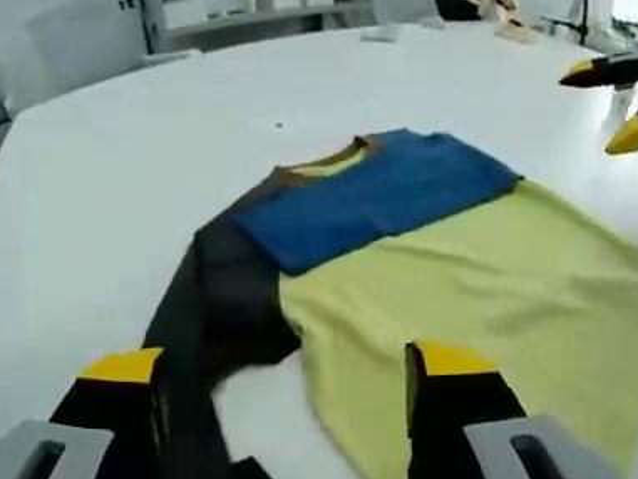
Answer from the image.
### Where along the depth axis is the white table located at (x=113, y=171), counting from the camera?
about 0.408 m

### Where along the depth axis is the colour-block T-shirt located at (x=414, y=272), counting from the camera?
about 0.283 m

### Where along the depth axis is pixel (x=329, y=334), counting from the camera?
about 0.236 m

### Where along the depth axis is pixel (x=468, y=15), counting from the camera?
about 1.470 m

### Where along the depth axis is pixel (x=536, y=295), counting from the camera?
about 0.255 m

### Where along the depth axis is pixel (x=452, y=36), counting from the camera?
about 1.077 m

